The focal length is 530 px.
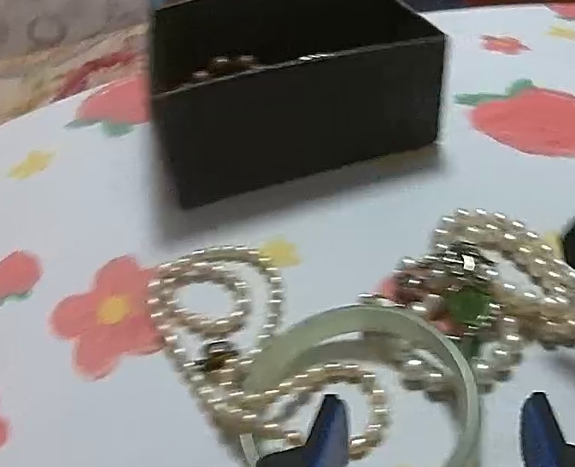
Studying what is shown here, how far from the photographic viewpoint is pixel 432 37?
0.218m

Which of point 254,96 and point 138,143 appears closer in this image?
point 254,96

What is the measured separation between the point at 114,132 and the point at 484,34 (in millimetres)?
261

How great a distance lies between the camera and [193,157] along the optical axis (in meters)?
0.215

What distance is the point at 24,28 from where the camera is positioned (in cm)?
178.6

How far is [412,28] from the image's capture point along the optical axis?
239 mm

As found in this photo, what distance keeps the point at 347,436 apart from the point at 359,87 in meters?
0.146

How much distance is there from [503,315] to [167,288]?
124mm

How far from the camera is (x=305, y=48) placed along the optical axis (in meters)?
0.316

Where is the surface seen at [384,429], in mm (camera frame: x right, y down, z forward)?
(27, 57, 145)

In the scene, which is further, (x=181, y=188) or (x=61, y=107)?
(x=61, y=107)

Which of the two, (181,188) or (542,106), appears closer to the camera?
(181,188)

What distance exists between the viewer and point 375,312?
16.5cm

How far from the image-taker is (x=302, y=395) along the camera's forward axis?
15.8cm

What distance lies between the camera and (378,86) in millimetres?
215

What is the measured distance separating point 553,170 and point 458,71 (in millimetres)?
110

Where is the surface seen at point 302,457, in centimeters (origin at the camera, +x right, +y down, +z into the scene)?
(0.1, 4.2, 9.4)

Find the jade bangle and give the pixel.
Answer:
(386, 423)
